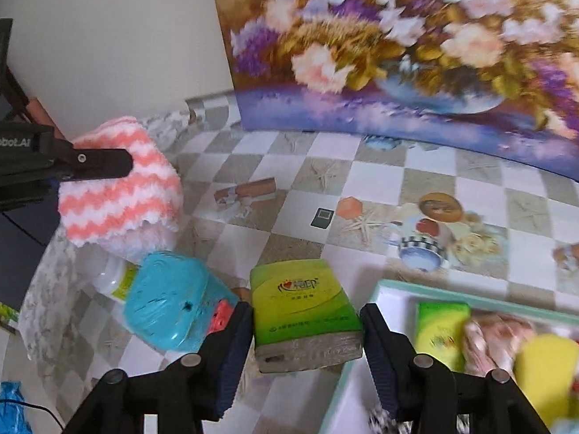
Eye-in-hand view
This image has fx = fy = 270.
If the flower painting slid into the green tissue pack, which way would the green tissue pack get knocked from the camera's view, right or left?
left
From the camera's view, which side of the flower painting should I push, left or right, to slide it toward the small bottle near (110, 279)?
right
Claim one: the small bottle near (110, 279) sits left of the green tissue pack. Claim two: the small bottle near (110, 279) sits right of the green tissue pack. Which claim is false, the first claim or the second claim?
the second claim
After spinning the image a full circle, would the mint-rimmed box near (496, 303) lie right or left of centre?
right
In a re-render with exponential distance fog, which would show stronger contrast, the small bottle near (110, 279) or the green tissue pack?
the green tissue pack
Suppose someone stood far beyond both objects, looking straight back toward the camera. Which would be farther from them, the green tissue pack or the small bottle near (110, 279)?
the green tissue pack
